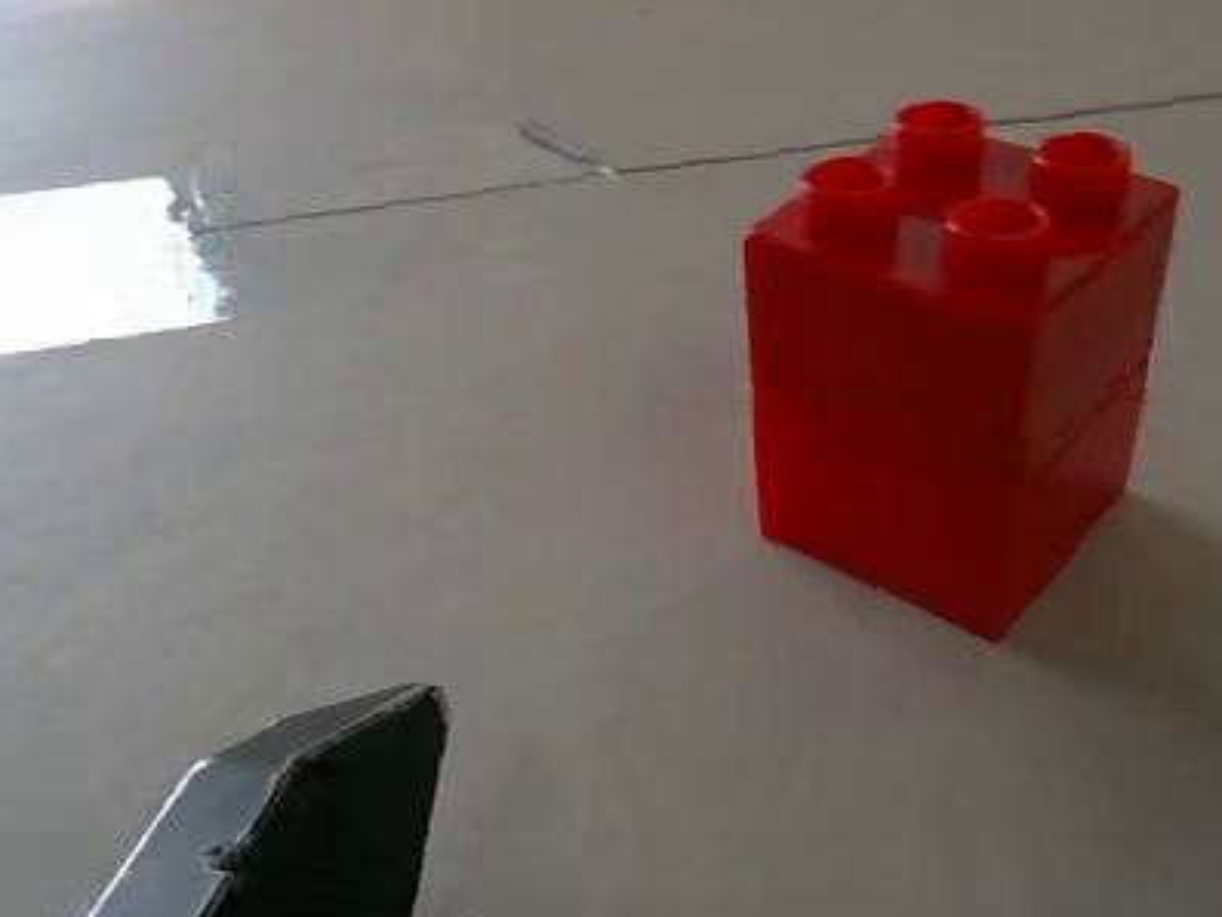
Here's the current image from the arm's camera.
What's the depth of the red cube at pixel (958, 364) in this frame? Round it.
Depth: 12 cm.
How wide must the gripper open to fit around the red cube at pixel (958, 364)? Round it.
It's about 5 cm across.
